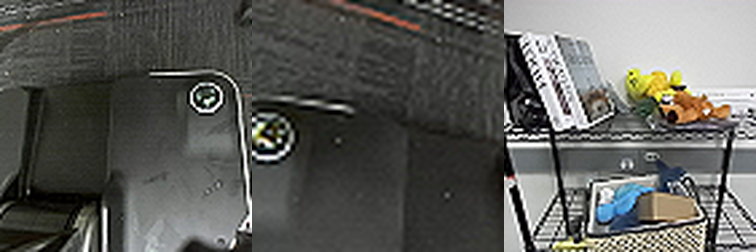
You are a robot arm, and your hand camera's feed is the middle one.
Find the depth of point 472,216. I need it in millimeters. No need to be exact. 518 millimetres
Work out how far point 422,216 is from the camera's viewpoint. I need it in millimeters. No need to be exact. 492 millimetres
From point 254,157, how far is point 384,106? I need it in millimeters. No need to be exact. 406 millimetres
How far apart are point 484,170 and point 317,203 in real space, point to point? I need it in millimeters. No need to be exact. 269 millimetres
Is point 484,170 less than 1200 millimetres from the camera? yes
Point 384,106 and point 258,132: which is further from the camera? point 384,106
